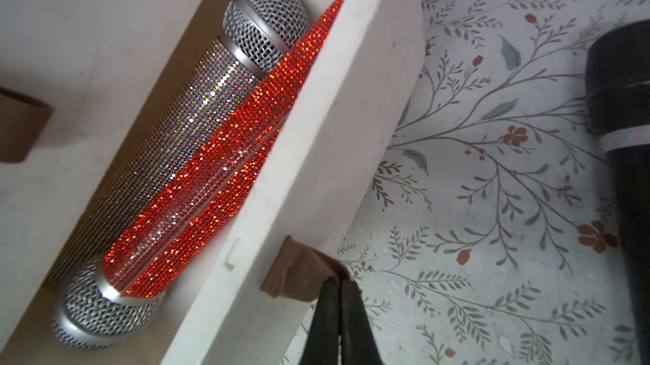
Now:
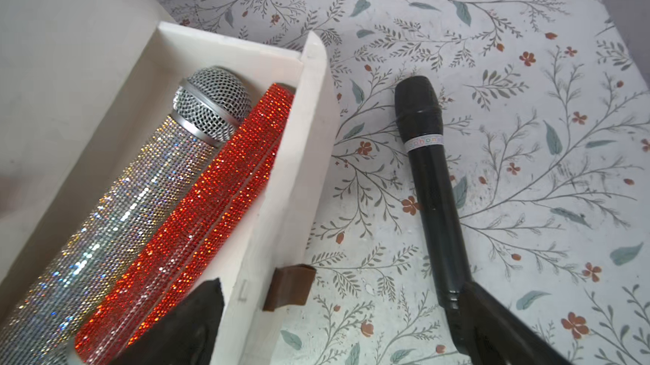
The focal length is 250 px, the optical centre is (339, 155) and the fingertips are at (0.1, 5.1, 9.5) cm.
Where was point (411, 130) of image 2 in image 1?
[622, 114]
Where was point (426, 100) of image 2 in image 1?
out of view
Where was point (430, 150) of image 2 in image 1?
out of view
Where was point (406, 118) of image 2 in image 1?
[611, 94]
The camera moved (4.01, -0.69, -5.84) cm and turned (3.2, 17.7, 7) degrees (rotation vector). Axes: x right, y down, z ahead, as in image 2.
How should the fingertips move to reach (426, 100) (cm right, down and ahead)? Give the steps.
Match in image 1: out of view, so can't triangulate
Depth ~ 24.3 cm
Right of the camera ~ 8.5 cm
Down from the camera ~ -5.0 cm
Offset = (right, down, depth) - fingertips = (8.5, -5.0, 24.3) - (0.1, 5.1, 9.5) = (8.4, -10.1, 14.8) cm
Between the fingers? no
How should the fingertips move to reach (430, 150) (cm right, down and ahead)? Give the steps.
Match in image 1: out of view, so can't triangulate
Depth ~ 23.6 cm
Right of the camera = (x - centre x) * depth / focal length = (430 - 339) * 23.6 / 250 = 8.6 cm
Down from the camera = (y - centre y) * depth / focal length = (150 - 155) * 23.6 / 250 = -0.5 cm
Offset = (right, down, depth) - fingertips = (8.6, -0.5, 23.6) - (0.1, 5.1, 9.5) = (8.5, -5.6, 14.1) cm
Between the fingers? no
